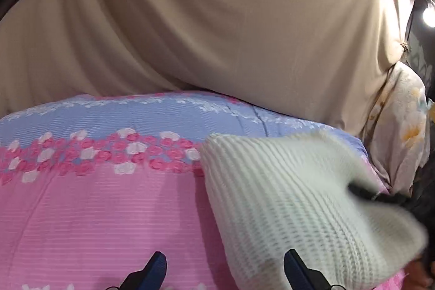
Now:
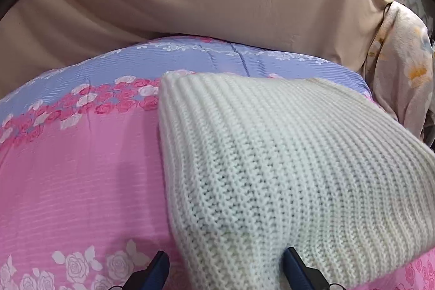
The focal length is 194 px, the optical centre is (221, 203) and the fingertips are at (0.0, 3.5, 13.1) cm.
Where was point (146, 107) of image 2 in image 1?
[196, 172]
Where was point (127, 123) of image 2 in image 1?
[181, 184]
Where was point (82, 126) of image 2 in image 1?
[139, 177]
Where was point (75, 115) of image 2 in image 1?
[129, 163]
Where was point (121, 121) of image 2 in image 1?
[176, 182]
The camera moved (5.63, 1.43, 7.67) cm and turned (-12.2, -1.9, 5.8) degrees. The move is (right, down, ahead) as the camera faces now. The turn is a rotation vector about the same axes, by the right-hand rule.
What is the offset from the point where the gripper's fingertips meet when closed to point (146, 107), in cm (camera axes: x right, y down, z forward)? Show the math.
Match in image 1: (196, 172)
Lens distortion: too large to triangulate
Estimated depth: about 21.2 cm
Right of the camera: about -9.6 cm
Down from the camera: about -12.3 cm
From the fingertips = (right, down, depth) - fingertips = (-9.6, -12.3, 21.2) - (0.0, 3.5, 13.1) = (-9.6, -15.8, 8.1) cm
Would closing now pinch that exact spot? no
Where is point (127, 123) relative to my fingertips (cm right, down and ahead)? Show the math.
Match in image 1: (181, 184)
Lens distortion: too large to triangulate
Estimated depth: about 19.4 cm
Right of the camera: about -11.1 cm
Down from the camera: about -9.4 cm
From the fingertips = (right, down, depth) - fingertips = (-11.1, -9.4, 19.4) - (0.0, 3.5, 13.1) = (-11.1, -12.9, 6.3) cm
Would closing now pinch that exact spot? no
